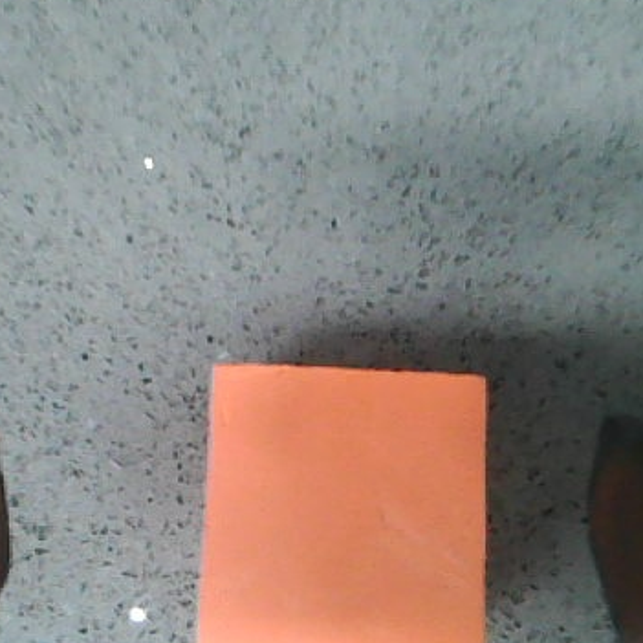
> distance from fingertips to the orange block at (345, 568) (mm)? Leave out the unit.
75
